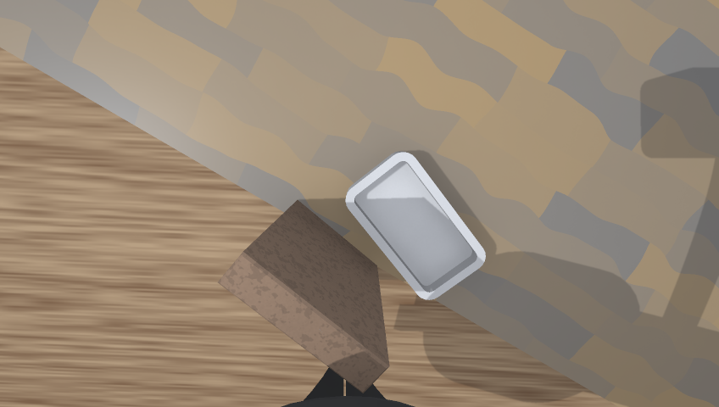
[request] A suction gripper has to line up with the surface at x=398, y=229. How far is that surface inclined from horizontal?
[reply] 0°
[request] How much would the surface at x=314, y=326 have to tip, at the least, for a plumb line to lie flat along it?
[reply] 90°
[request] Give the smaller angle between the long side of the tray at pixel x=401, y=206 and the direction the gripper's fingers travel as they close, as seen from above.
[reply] 51°
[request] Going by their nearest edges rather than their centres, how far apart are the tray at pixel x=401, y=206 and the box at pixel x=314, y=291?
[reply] 0.9 centimetres
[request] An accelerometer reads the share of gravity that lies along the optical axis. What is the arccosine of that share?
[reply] 11°
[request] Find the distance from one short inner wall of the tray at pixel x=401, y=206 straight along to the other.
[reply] 6.5 centimetres
